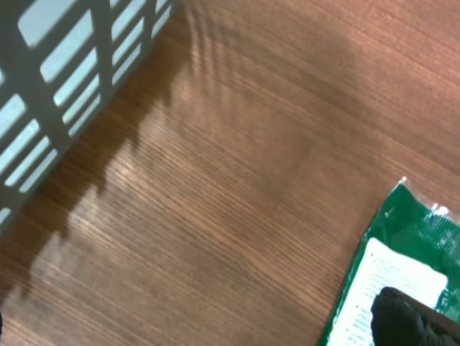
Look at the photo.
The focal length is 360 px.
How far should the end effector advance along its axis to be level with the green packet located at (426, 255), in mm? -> 116 mm ahead.
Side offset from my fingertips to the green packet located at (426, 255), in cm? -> Approximately 15.2 cm right.
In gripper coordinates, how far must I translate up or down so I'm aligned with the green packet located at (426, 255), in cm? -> It's 7.1 cm down.
